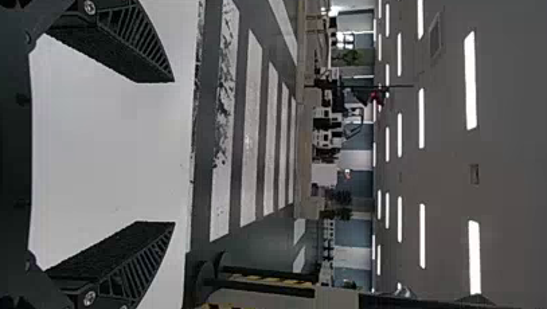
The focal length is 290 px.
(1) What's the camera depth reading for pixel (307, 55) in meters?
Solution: Around 7.16 m.
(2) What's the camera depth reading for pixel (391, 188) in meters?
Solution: Around 9.55 m.
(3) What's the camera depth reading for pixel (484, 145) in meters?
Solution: Around 3.37 m.
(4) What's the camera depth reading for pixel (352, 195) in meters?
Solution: Around 13.77 m.
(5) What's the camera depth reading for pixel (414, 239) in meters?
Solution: Around 6.48 m.
